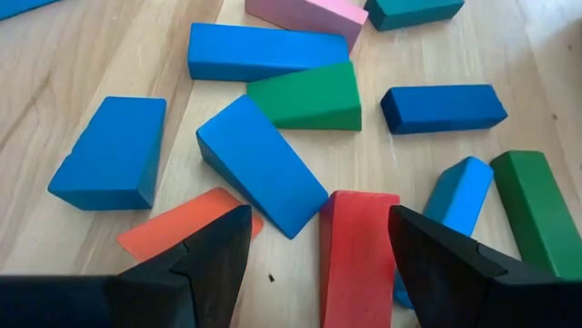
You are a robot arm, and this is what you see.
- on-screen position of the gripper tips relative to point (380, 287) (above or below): Above
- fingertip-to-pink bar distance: 12.1 cm
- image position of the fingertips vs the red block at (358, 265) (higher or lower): Higher
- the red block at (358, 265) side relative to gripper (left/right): Right
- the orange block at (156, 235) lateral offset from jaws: Left: 5.5 cm
